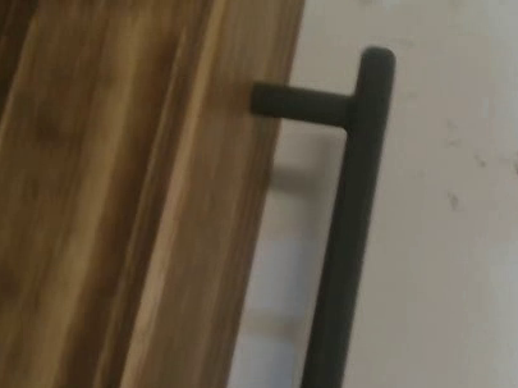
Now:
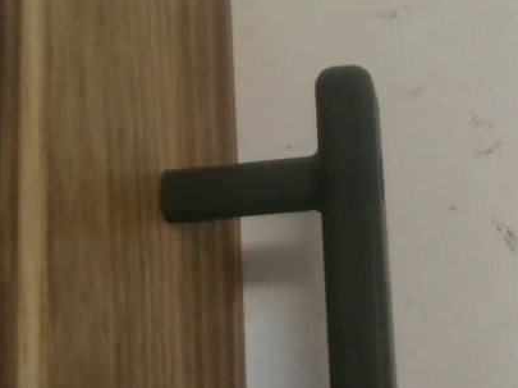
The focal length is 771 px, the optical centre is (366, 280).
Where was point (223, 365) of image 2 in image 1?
[248, 229]
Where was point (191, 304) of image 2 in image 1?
[246, 174]
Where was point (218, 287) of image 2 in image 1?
[257, 178]
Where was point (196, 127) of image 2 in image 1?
[272, 71]
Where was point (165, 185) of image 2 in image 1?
[255, 91]
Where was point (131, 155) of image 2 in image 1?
[245, 63]
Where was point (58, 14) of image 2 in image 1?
out of view
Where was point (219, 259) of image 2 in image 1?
[262, 162]
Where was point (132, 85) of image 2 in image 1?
[255, 25]
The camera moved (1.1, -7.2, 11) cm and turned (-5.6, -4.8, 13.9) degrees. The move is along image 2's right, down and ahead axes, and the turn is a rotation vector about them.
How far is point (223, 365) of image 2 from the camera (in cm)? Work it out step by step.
In image 1: (248, 229)
Lens distortion: small
Without the rotation = (248, 229) rotated by (5.6, 4.8, -13.9) degrees = (294, 176)
Parallax in y = 176 - 365 = -189 px
Pixels from centre = 176 - 280 = -104 px
Depth = (focal length × move down - pixels from centre × move ahead) / parallax = (771 × (-7.2) - (-104) × 11) / (-189) = (-5551.2 - (-1144)) / (-189) = -4407.2 / (-189) = 23.3 cm
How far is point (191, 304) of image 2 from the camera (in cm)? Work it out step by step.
In image 1: (246, 174)
Lens distortion: small
Without the rotation = (246, 174) rotated by (5.6, 4.8, -13.9) degrees = (278, 123)
Parallax in y = 123 - 304 = -181 px
Pixels from centre = 123 - 280 = -157 px
Depth = (focal length × move down - pixels from centre × move ahead) / parallax = (771 × (-7.2) - (-157) × 11) / (-181) = (-5551.2 - (-1727)) / (-181) = -3824.2 / (-181) = 21.1 cm
